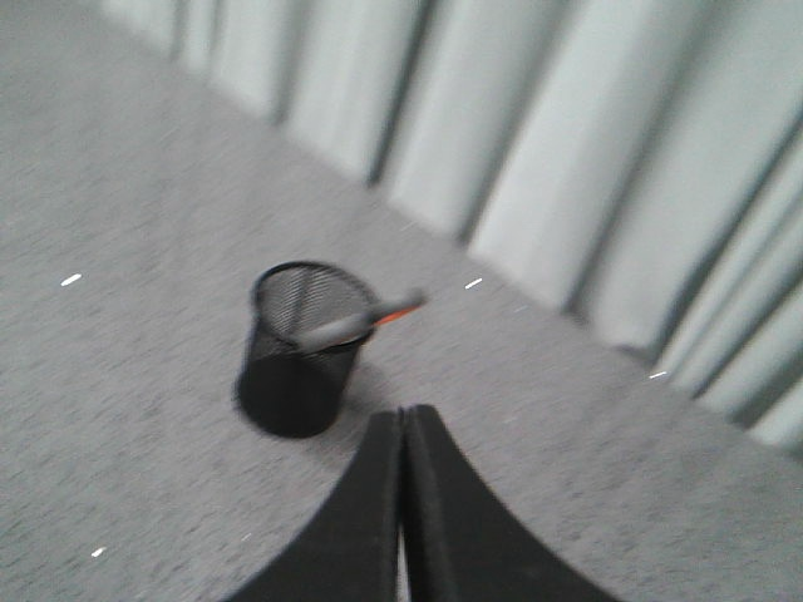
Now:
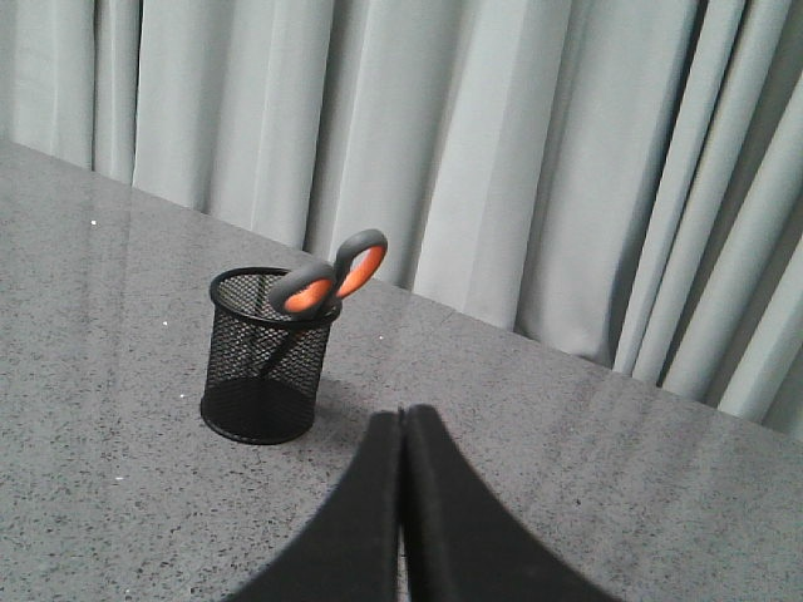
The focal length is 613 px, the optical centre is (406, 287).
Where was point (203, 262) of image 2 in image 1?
[265, 197]
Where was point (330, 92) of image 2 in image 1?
[418, 21]
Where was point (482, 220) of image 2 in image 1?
[555, 200]
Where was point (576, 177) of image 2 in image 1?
[670, 169]
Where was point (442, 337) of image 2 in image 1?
[488, 318]
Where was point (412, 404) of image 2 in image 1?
[439, 402]
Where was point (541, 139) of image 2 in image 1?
[638, 124]
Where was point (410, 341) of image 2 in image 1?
[454, 320]
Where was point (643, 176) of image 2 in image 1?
[745, 186]
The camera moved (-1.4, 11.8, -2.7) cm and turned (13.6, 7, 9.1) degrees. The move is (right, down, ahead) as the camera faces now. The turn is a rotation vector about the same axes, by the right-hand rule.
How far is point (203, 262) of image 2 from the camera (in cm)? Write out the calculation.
Match in image 1: (265, 197)
Lens distortion: small
Corrected for the turn = (265, 197) rotated by (-13.6, -7, -9.1) degrees = (183, 373)
Disparity in y = 373 - 262 = 111 px
Pixels from centre = 373 - 287 = 86 px
Depth = (focal length * move down - pixels from centre * move ahead) / disparity = (613 * 11.8 - 86 * (-2.7)) / 111 = (7233.4 - (-232.2)) / 111 = 7465.6 / 111 = 67.3 cm
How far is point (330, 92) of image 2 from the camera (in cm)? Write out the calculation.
Match in image 1: (418, 21)
Lens distortion: small
Corrected for the turn = (418, 21) rotated by (-13.6, -7, -9.1) degrees = (316, 186)
Disparity in y = 186 - 92 = 94 px
Pixels from centre = 186 - 287 = -101 px
Depth = (focal length * move down - pixels from centre * move ahead) / disparity = (613 * 11.8 - (-101) * (-2.7)) / 94 = (7233.4 - 272.7) / 94 = 6960.7 / 94 = 74.0 cm
